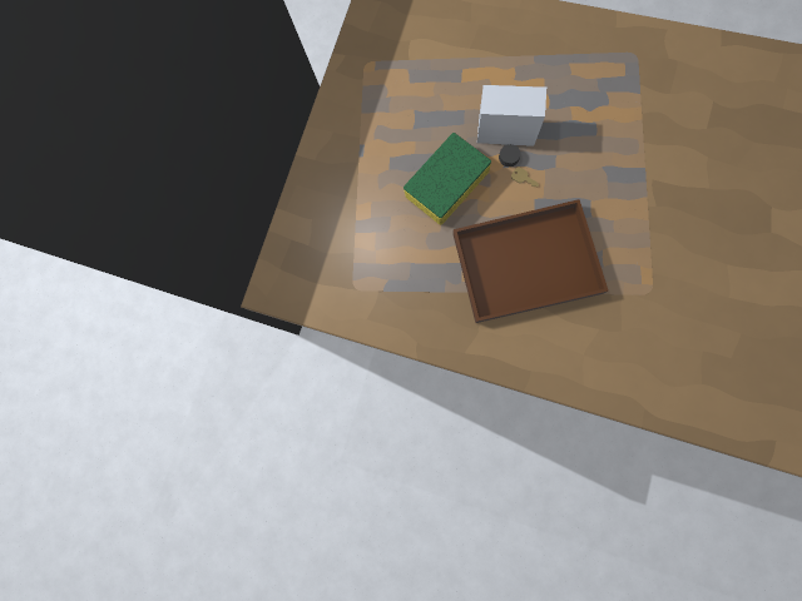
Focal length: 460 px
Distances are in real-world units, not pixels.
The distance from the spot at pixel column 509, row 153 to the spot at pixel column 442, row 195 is 0.122 metres.
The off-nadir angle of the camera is 12°.
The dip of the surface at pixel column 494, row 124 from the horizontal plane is 90°.
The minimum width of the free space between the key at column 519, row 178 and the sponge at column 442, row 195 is 0.032 metres.
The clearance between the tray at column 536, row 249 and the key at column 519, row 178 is 0.039 metres.
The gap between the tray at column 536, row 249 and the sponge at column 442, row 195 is 0.021 metres.
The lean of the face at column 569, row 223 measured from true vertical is 90°.
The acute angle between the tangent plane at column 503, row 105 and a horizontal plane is 0°.
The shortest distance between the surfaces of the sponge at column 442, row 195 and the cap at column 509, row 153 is 0.021 metres.
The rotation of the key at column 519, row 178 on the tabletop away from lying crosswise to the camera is 35°.
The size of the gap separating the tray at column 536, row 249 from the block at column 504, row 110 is 0.103 metres.
